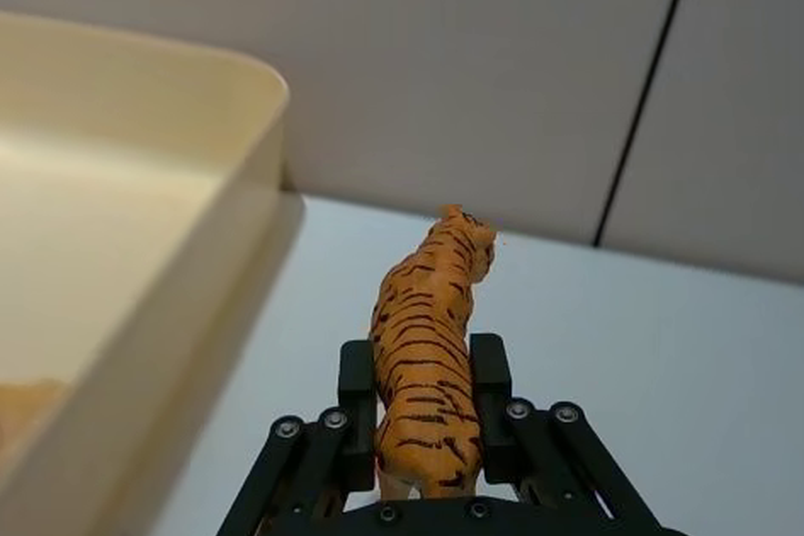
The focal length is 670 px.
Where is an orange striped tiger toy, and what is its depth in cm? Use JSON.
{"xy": [429, 322], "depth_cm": 16.3}
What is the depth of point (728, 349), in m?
0.33
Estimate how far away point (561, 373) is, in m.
0.31
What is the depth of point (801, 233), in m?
0.36
